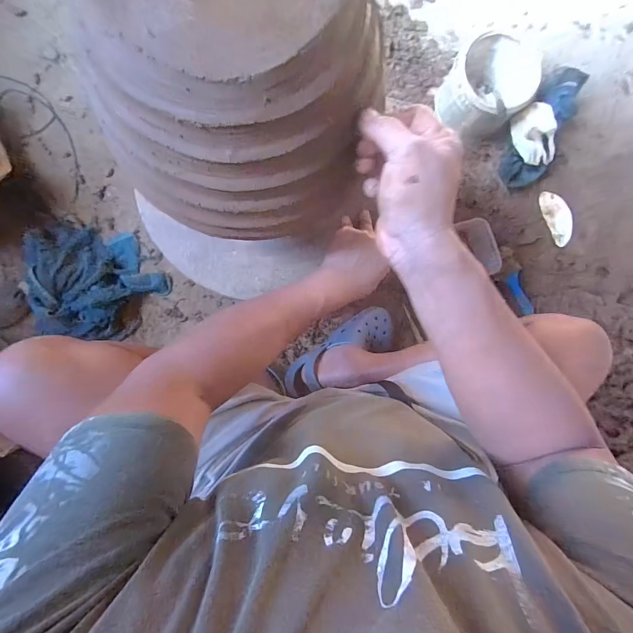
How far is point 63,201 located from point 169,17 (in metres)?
0.739

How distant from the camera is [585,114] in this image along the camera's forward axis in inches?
34.71

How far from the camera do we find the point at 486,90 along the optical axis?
827 mm

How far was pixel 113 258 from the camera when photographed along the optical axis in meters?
0.764

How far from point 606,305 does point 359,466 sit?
0.802 metres

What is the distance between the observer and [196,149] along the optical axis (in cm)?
25.7

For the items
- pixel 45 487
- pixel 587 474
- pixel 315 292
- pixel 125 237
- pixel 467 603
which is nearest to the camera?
pixel 467 603

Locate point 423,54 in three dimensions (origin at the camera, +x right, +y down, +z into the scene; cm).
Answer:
(26.1, -63.9, 82.5)

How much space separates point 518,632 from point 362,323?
605mm

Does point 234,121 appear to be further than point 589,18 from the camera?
No

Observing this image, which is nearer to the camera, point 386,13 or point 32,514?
point 32,514

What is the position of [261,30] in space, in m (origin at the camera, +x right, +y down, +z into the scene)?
(-0.035, -0.184, 0.219)

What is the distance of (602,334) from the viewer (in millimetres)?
512

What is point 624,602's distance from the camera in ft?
0.578

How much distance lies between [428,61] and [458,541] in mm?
992

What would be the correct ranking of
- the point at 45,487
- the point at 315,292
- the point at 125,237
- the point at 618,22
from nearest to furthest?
the point at 45,487, the point at 315,292, the point at 125,237, the point at 618,22

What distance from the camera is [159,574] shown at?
175 mm

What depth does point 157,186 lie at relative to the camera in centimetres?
30.3

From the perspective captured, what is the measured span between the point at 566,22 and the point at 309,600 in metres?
1.334

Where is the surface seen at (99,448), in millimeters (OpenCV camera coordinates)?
(-147, 89, 229)

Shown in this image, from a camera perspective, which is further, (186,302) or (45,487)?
(186,302)

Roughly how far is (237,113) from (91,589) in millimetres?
283

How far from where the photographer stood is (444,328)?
11.88 inches
